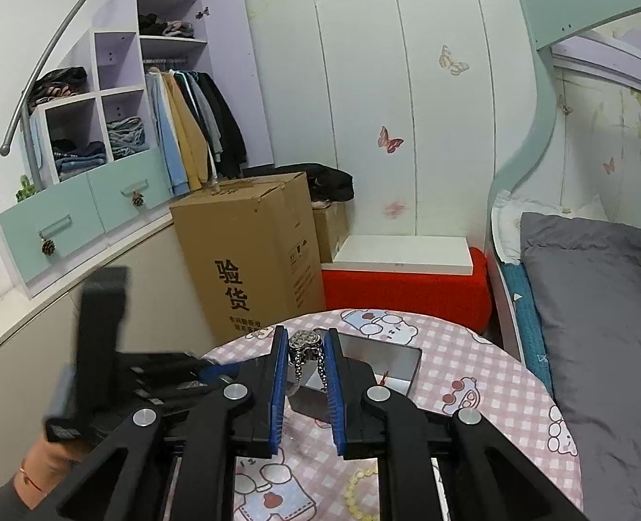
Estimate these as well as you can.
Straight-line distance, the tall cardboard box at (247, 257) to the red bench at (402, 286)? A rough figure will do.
2 ft

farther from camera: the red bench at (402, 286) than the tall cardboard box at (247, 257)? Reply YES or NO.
YES

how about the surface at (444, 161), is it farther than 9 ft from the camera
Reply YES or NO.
NO

